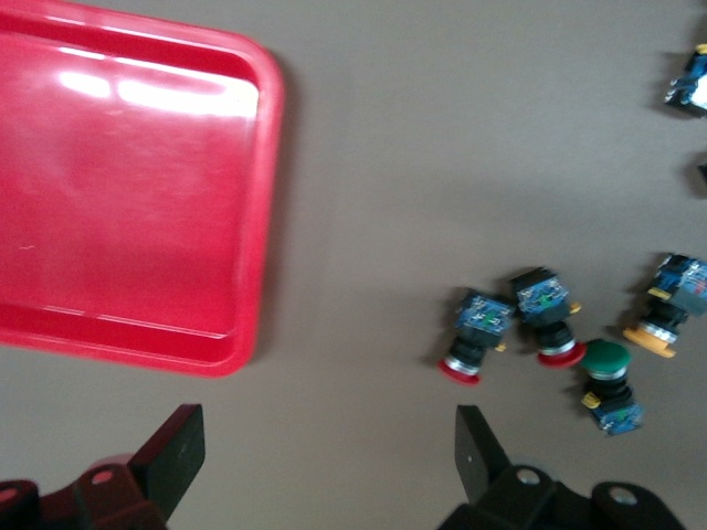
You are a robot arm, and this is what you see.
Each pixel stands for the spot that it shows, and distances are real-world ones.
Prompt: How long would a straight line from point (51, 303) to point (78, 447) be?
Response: 15.1cm.

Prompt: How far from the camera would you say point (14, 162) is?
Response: 33.7cm.

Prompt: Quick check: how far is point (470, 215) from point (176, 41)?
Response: 24.9cm.

